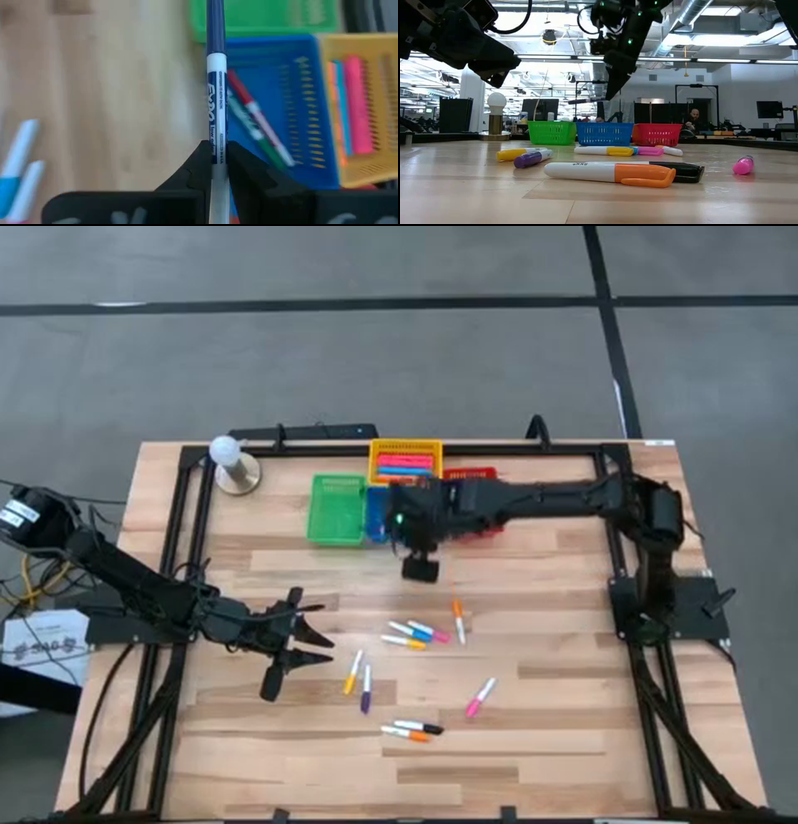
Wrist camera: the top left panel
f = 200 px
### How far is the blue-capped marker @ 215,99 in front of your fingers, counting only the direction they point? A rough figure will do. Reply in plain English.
Along the gripper's pointing direction, the blue-capped marker @ 215,99 lies ahead of the fingertips by 6 mm.

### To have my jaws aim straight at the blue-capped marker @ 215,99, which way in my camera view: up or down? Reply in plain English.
To line up on the blue-capped marker @ 215,99, the camera view shows the gripper should go up.

